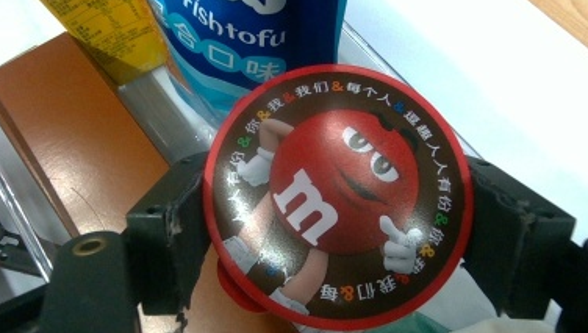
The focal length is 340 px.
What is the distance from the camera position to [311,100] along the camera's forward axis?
8.4 cm

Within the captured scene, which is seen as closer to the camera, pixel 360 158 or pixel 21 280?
pixel 360 158

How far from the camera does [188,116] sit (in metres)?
0.220

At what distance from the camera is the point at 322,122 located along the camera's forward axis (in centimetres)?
8.4

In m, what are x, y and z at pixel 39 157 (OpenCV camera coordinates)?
(-0.111, -0.004, 0.148)

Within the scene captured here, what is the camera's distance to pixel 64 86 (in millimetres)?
159

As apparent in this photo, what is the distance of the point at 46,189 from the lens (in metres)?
0.144

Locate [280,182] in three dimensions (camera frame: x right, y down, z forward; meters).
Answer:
(-0.003, 0.004, 0.082)

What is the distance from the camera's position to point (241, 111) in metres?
0.084

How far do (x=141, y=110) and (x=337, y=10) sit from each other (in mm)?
174

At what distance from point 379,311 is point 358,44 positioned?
0.691 feet

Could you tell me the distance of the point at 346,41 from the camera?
0.244m

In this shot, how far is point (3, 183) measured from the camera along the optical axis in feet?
0.665

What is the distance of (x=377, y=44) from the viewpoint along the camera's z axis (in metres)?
0.245

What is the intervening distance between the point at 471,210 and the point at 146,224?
0.072 m

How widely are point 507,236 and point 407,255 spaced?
0.068ft

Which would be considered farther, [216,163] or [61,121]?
[61,121]

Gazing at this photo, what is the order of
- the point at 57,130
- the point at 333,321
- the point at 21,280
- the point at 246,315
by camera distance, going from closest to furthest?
the point at 333,321, the point at 246,315, the point at 57,130, the point at 21,280

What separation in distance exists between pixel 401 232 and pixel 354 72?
40mm

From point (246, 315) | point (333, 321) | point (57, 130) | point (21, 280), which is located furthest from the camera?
point (21, 280)

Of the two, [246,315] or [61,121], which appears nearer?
[246,315]

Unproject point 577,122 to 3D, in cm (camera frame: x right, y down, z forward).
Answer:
(19.5, -3.0, 23.0)
